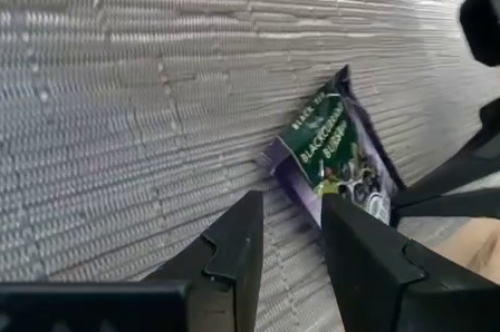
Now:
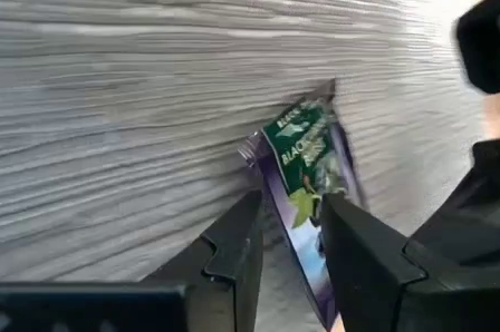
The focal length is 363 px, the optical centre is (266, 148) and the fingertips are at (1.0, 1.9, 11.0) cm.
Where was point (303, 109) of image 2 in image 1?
[317, 106]
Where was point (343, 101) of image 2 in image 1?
[364, 94]
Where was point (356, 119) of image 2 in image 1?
[379, 110]
